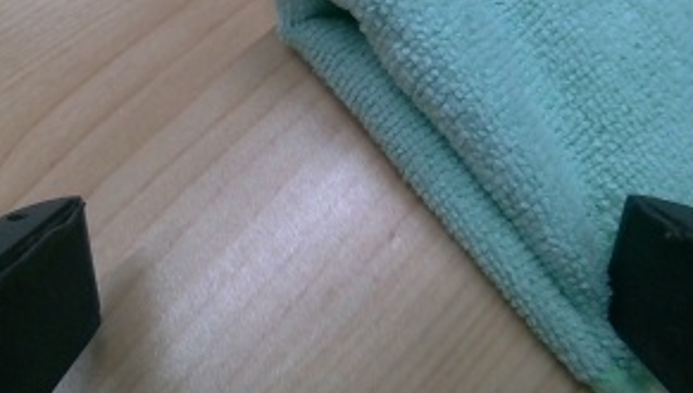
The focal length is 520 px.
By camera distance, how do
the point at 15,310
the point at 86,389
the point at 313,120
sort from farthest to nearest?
the point at 313,120
the point at 86,389
the point at 15,310

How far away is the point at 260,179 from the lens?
0.111 m

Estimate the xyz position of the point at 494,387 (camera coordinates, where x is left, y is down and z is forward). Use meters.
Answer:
(-0.027, 0.036, 0.096)

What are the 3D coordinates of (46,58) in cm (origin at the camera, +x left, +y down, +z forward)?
(7.2, -3.3, 12.0)

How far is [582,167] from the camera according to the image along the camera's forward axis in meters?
0.098

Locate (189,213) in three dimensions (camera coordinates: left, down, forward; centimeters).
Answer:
(3.3, 0.4, 10.6)

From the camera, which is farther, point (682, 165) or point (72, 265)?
point (682, 165)

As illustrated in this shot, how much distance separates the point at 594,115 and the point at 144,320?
95mm

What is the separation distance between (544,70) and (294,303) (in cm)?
6.7

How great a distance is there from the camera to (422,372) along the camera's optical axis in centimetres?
9.6

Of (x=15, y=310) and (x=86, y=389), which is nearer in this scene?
(x=15, y=310)

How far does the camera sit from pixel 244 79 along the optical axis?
121mm

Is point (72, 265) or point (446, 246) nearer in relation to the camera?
point (72, 265)

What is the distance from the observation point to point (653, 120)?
10.4 cm

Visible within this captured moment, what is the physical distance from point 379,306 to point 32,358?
0.060 metres

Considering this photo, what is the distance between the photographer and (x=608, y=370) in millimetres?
87

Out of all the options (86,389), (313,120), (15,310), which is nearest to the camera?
(15,310)

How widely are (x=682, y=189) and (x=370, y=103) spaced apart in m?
0.060

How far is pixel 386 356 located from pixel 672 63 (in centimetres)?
8.3

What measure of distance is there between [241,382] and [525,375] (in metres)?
0.053

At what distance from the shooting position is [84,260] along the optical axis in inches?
3.11

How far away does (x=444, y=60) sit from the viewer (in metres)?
0.094

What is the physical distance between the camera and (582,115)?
10.2 centimetres
